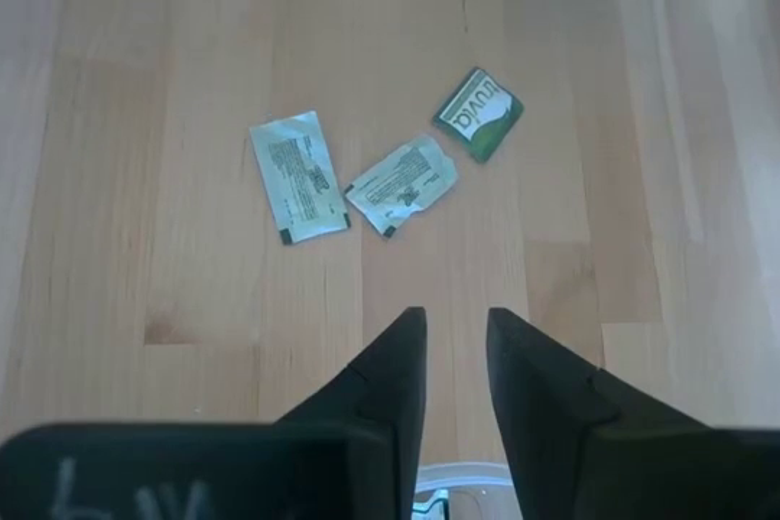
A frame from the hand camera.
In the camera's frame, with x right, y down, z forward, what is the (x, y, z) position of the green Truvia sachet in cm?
(4.1, -8.4, 27.3)

